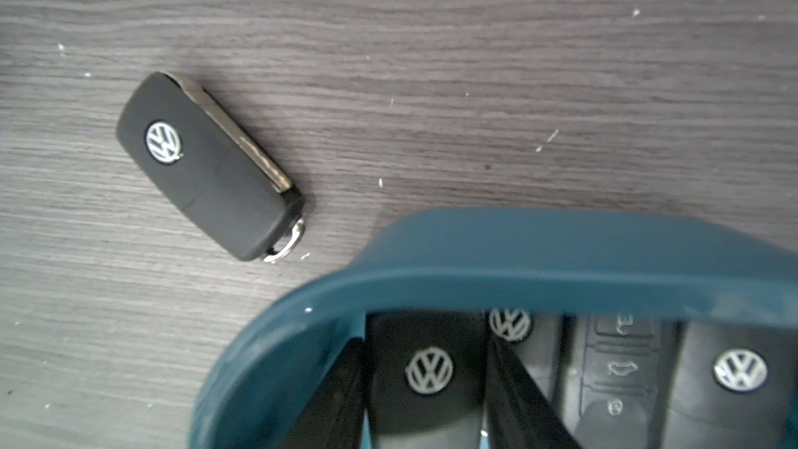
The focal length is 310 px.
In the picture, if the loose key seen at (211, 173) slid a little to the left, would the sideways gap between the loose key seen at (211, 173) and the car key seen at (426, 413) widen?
yes

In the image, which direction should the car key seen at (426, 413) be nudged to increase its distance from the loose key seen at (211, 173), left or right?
right

